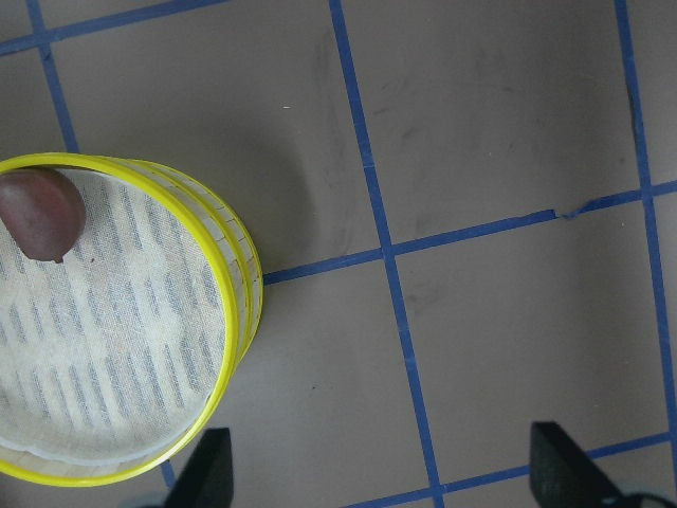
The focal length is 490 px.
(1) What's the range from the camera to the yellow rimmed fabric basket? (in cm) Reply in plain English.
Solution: It's about 35.2 cm away.
